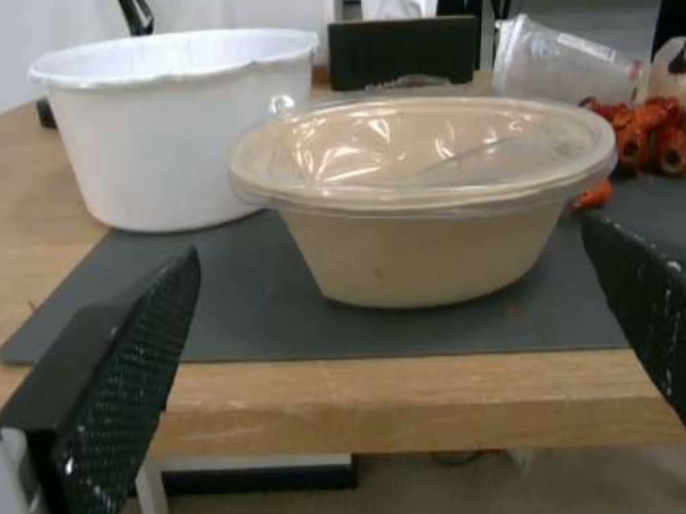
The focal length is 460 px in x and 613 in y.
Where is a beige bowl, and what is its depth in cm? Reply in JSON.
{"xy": [421, 237], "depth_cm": 20.6}
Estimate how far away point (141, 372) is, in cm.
8.6
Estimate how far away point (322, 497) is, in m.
1.096
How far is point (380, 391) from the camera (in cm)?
20.3
